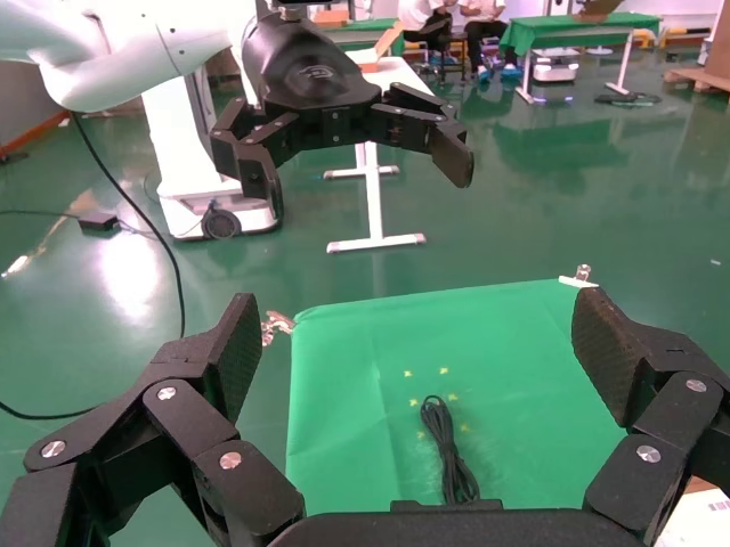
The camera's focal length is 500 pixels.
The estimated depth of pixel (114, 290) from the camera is 1294 millimetres.
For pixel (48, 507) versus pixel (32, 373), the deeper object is pixel (32, 373).
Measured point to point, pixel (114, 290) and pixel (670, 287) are 1341 millimetres apart.
